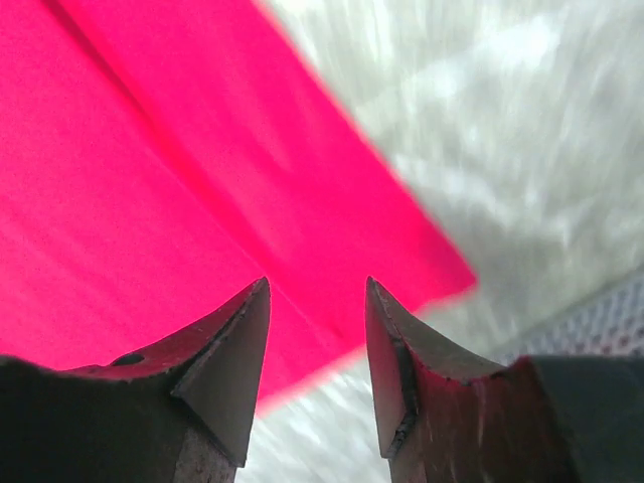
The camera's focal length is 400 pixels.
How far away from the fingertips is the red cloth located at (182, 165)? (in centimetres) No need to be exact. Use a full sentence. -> The straight-line distance between the gripper tips and the red cloth located at (182, 165) is 16 cm.
